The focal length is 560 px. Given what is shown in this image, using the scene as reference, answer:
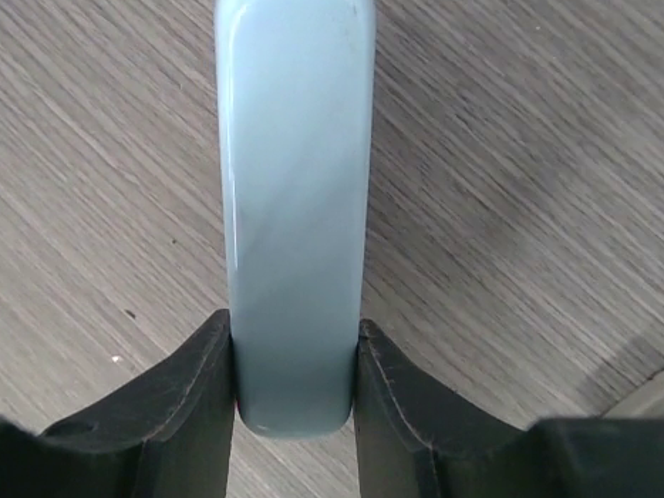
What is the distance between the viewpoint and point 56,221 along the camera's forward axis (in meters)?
0.19

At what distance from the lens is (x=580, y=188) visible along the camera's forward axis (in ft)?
0.52

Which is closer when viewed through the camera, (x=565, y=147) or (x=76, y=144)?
(x=565, y=147)

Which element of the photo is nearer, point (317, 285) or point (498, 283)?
point (317, 285)

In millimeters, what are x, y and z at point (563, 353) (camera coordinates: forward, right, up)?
(164, 67, -30)

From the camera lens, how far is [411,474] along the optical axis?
0.226 ft

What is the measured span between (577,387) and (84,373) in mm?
161

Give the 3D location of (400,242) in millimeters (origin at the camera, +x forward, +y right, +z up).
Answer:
(168, 20, 2)

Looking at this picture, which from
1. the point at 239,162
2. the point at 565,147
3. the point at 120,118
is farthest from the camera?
the point at 120,118

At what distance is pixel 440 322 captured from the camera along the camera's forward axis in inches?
6.65

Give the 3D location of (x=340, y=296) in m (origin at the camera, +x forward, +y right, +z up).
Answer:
(0.116, 0.002, -0.010)

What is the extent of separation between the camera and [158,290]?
7.19 inches

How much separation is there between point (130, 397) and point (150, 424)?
14 millimetres

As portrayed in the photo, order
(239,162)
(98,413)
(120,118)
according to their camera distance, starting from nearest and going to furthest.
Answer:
(98,413), (239,162), (120,118)

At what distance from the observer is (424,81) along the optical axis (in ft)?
0.53

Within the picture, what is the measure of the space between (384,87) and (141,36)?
0.08 meters

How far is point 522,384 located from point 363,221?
87mm

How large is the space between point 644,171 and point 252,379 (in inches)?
4.70

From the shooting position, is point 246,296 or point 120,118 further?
point 120,118

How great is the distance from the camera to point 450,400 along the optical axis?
0.291 feet

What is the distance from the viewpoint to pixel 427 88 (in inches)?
6.40

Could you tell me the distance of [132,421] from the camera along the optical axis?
75 millimetres
